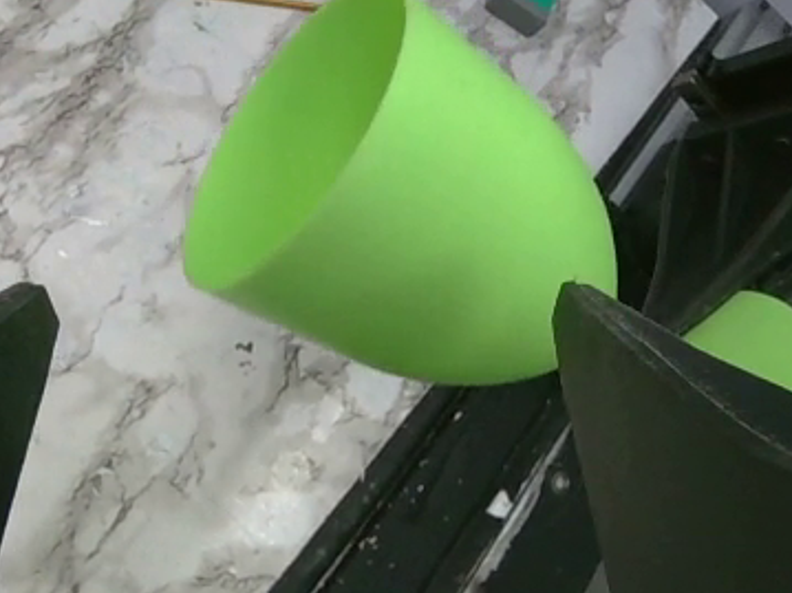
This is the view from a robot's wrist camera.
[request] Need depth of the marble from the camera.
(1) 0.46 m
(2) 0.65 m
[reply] (1) 0.46 m
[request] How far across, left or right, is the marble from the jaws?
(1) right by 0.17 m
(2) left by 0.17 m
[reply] (2) left by 0.17 m
